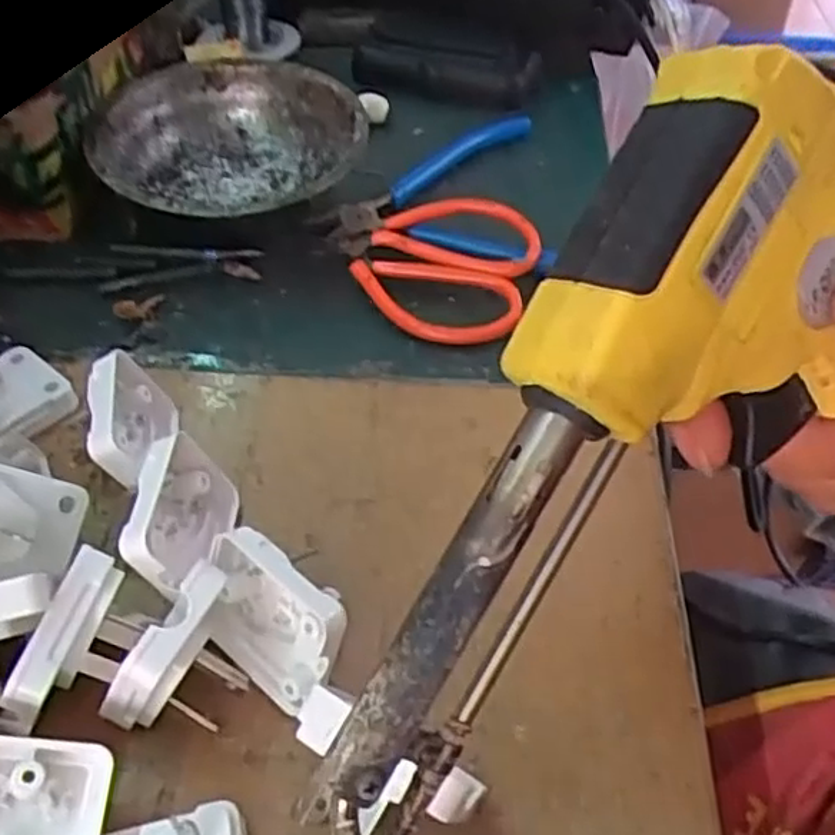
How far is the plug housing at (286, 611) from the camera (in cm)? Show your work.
Endpoints: (211, 554), (336, 658)
True size ≈ 4.8 cm
Size in pixels = √((336 - 211)² + (658 - 554)²) = 163 px
Focal length ≈ 890 px
Depth = focal length · true size / size in pixels = 890 · 4.8 / 163 = 26.2 cm
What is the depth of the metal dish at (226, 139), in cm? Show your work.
Endpoints: (84, 139), (368, 139)
True size ≈ 14.0 cm
Size in pixels = 368 - 84 = 284 px
Depth = focal length · true size / size in pixels = 890 · 14.0 / 284 = 43.9 cm
